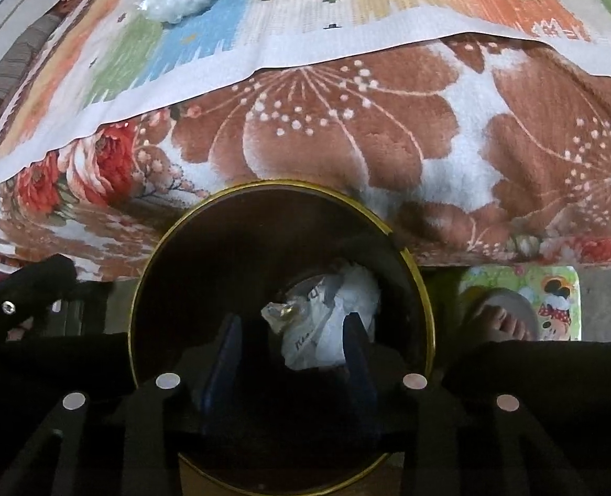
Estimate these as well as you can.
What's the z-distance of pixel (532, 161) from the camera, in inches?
6.5 inches.

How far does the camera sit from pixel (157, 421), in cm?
6.5 centimeters.

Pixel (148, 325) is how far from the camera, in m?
0.261 meters.

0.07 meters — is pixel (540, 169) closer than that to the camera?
No.

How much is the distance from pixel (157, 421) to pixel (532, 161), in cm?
23.1 centimeters.

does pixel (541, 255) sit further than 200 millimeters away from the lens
Yes.

